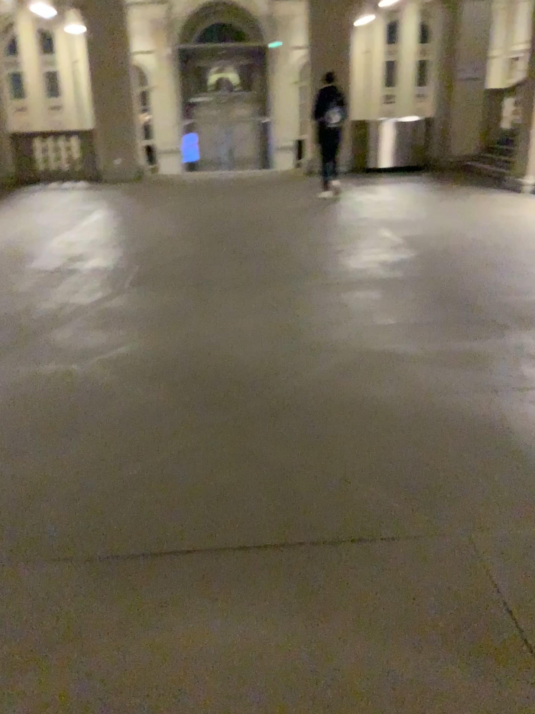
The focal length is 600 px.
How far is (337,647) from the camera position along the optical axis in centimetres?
155

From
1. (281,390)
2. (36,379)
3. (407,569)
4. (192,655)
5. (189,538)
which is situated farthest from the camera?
(36,379)

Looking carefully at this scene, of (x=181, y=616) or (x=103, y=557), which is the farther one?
(x=103, y=557)

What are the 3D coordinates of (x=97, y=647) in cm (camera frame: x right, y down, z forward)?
(-44, 78, 157)

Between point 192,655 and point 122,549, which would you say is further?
point 122,549

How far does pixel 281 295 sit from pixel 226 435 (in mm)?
2037

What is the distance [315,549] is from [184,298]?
2846 mm

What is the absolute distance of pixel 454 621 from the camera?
162 centimetres

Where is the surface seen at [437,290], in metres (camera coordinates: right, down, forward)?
(1.28, -0.44, 4.48)

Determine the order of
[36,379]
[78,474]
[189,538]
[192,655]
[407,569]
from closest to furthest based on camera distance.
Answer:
[192,655] → [407,569] → [189,538] → [78,474] → [36,379]

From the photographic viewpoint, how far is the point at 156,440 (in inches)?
101

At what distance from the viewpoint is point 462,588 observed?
1.73 metres

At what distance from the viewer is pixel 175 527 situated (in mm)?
2016

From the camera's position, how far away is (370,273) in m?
4.96

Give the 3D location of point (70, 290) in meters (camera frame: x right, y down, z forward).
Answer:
(-1.57, -0.47, 4.79)

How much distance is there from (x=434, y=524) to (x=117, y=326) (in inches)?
102

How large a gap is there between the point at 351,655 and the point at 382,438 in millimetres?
1108

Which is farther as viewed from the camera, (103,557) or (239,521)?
(239,521)

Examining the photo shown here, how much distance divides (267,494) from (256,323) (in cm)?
184

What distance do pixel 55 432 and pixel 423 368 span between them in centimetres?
186

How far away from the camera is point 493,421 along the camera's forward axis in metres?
2.64

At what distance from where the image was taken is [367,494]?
2.17m

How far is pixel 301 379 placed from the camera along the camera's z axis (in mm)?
3074
